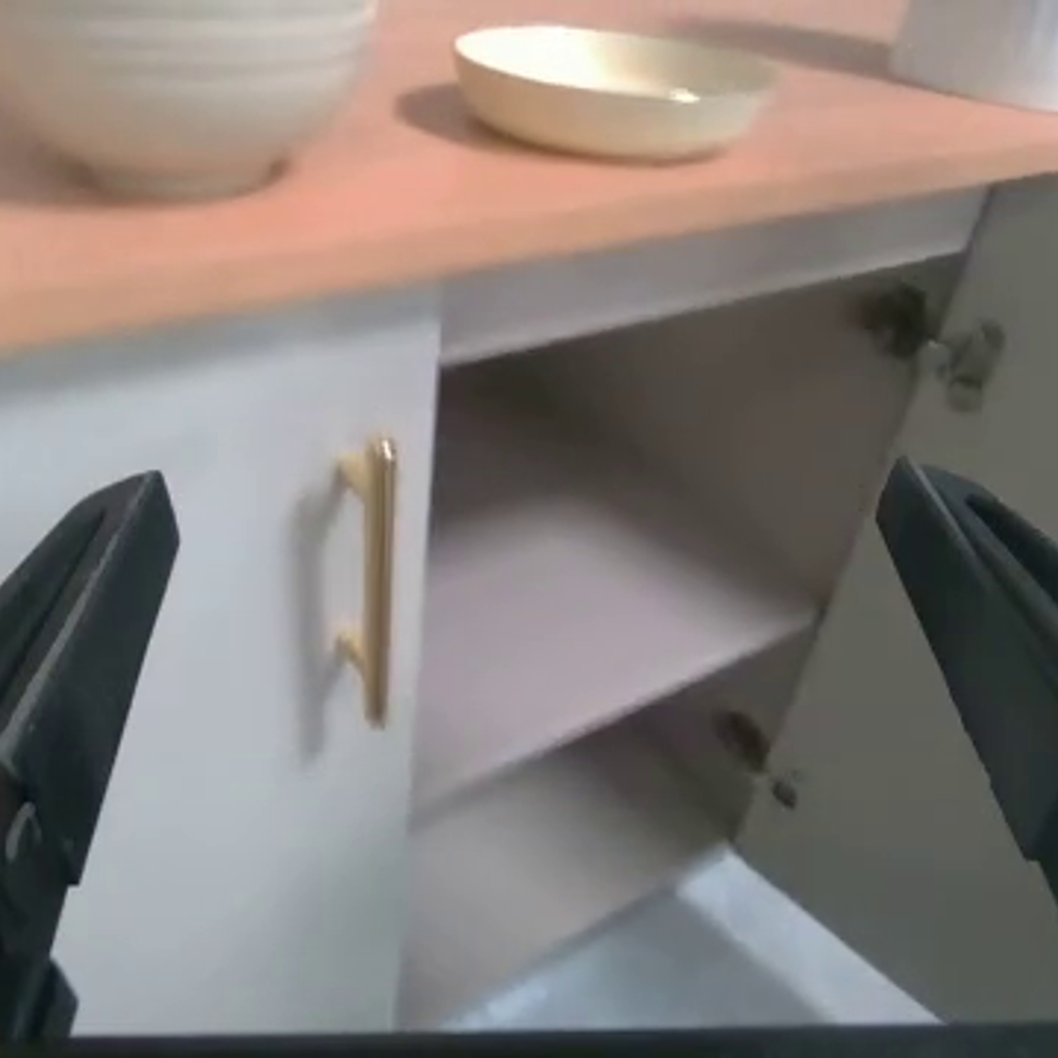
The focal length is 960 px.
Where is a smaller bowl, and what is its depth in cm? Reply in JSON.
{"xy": [612, 98], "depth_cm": 37.4}
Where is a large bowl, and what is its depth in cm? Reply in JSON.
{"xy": [174, 89], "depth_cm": 27.4}
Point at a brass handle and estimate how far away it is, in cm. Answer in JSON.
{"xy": [368, 468], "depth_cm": 36.4}
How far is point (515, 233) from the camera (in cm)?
32.7
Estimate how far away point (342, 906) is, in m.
0.53
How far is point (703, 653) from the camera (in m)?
0.69
